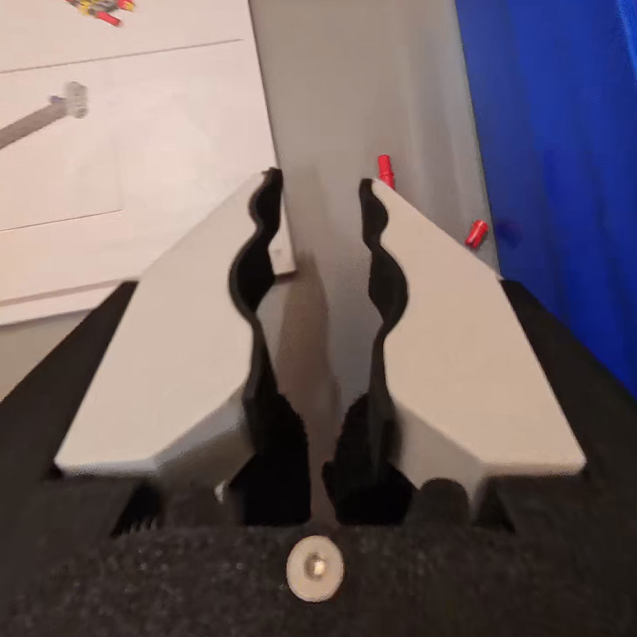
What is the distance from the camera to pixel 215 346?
0.271 feet

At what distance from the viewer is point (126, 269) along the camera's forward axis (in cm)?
17.3

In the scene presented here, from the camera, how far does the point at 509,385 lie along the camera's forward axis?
7.6 cm

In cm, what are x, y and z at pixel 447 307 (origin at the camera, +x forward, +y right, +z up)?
(8.9, 2.4, 0.4)

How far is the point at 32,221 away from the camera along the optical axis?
17.2 cm

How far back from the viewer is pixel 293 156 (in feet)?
0.596

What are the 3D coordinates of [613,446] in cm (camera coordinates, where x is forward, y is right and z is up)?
(6.9, 4.0, -1.6)

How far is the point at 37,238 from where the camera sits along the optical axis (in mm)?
172

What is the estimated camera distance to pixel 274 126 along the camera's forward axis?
0.182 meters

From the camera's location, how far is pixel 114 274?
0.173 metres

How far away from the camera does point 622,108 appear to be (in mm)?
90

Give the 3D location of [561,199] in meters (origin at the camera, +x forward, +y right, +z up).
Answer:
(0.123, 0.065, 0.033)
